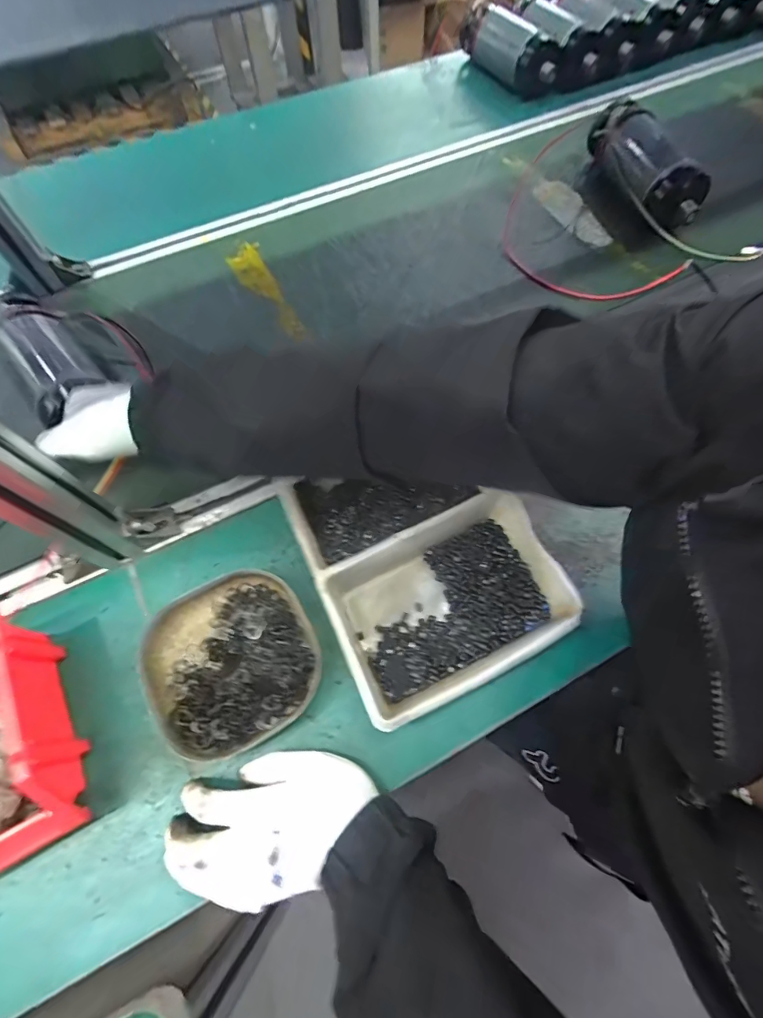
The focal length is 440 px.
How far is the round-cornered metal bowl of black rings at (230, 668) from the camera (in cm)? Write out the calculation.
Edge pixels: (150, 705), (312, 628)
Physical span ≈ 16.3 cm
Span in pixels = √((312 - 150)² + (705 - 628)²) = 179 px
Distance = focal length × physical span / span in pixels = 440 × 16.3 / 179 = 40.1 cm
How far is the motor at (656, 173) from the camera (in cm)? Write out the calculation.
Edge pixels: (600, 115), (698, 213)
Physical span ≈ 18.6 cm
Span in pixels = √((698 - 600)² + (213 - 115)²) = 139 px
Distance = focal length × physical span / span in pixels = 440 × 18.6 / 139 = 58.9 cm
